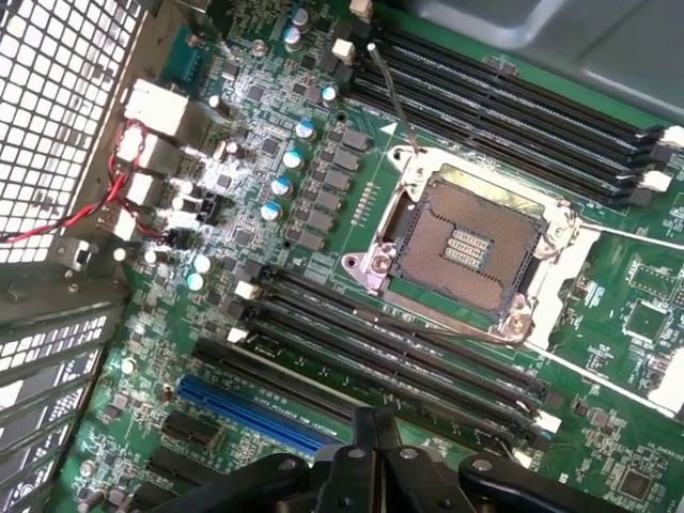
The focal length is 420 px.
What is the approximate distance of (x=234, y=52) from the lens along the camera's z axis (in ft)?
0.671

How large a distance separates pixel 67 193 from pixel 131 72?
57 millimetres

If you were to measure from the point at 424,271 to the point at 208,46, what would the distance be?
15.2 centimetres

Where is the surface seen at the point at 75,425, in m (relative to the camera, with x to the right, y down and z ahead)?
(-0.136, 0.084, 0.213)

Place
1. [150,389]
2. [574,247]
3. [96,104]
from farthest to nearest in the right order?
[150,389]
[574,247]
[96,104]

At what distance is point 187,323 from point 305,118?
11.7 centimetres

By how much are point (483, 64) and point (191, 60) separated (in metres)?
0.137

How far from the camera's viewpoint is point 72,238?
0.182m

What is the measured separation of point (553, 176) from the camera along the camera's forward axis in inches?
7.65

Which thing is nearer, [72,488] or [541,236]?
[541,236]

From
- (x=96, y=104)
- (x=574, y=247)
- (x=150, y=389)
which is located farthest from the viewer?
(x=150, y=389)

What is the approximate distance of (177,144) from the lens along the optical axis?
0.198m

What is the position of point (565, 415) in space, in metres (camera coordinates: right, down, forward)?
(0.109, 0.075, 0.202)

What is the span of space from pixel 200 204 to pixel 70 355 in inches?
3.44

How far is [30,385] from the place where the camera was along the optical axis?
0.607ft

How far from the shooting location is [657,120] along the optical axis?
7.52 inches

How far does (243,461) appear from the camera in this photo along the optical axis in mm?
212

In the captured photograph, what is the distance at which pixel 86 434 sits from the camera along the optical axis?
8.51 inches

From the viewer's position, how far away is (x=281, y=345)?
19.6 centimetres

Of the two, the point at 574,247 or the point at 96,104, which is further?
the point at 574,247

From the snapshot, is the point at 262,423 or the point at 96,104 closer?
the point at 96,104

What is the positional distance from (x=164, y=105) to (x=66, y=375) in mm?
131

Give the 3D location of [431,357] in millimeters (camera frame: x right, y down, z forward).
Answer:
(44, 46, 203)
